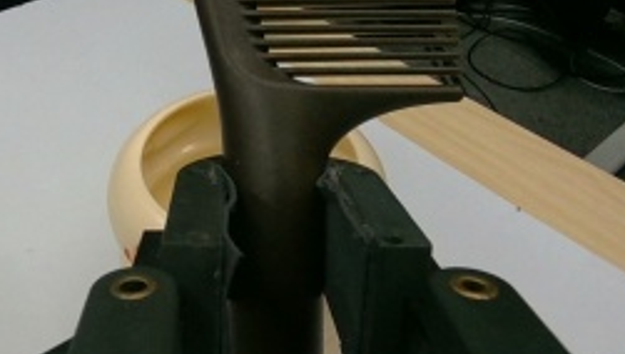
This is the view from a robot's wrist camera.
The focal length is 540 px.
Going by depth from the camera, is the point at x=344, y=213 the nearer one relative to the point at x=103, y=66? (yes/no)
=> Yes.
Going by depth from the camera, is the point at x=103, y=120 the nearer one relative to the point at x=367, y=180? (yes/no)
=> No.
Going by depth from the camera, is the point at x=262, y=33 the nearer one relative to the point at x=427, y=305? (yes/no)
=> No.
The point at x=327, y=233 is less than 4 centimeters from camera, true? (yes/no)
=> No.
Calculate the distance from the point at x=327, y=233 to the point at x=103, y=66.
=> Roughly 34.6 centimeters.
